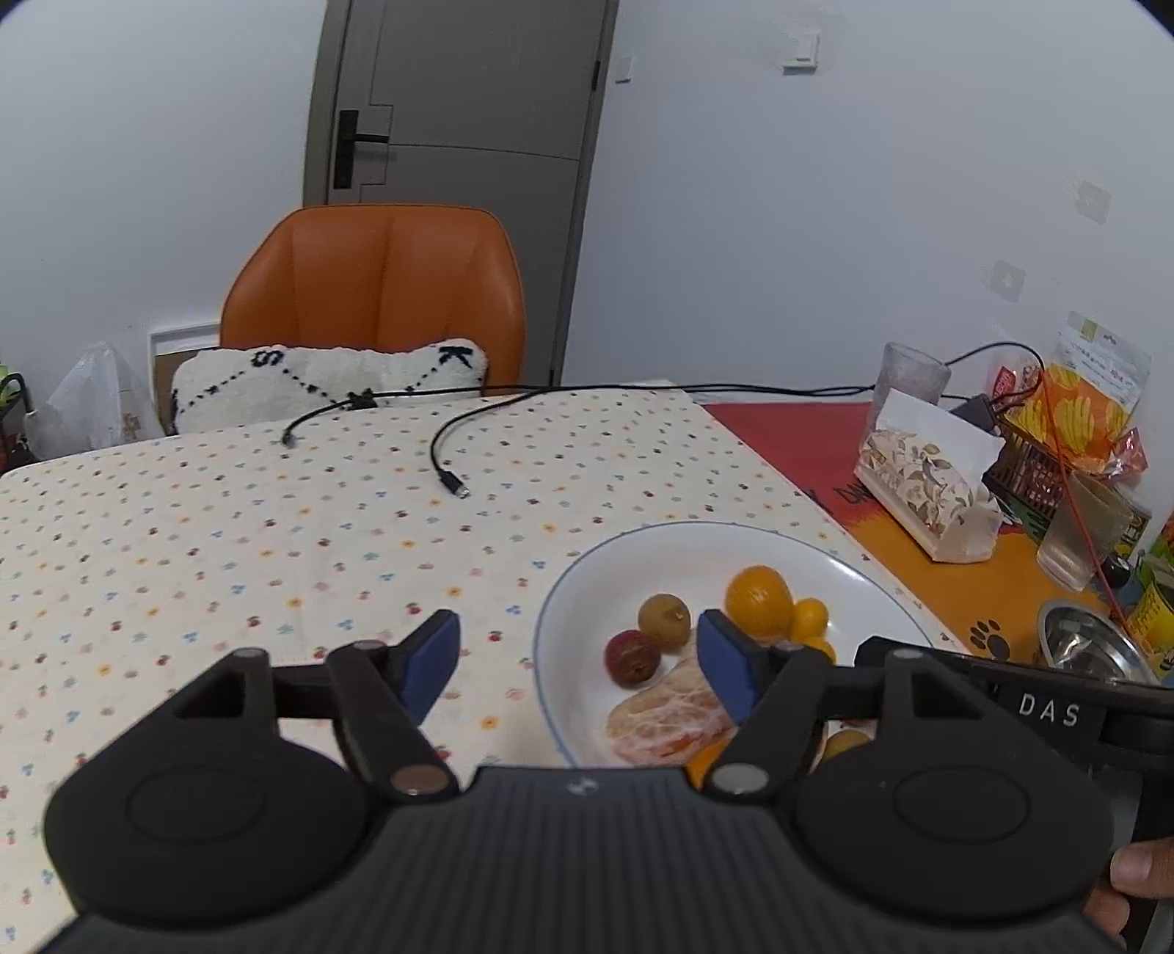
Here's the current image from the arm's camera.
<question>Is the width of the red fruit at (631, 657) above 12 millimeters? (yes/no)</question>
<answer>Yes</answer>
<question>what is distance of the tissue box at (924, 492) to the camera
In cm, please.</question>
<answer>39.0 centimeters</answer>
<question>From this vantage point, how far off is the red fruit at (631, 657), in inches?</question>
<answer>9.1 inches</answer>
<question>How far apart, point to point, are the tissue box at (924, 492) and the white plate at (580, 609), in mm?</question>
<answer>323 millimeters</answer>
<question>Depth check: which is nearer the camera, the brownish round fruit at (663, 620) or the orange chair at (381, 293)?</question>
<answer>The brownish round fruit</answer>
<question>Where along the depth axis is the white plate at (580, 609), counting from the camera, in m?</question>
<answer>0.251 meters</answer>
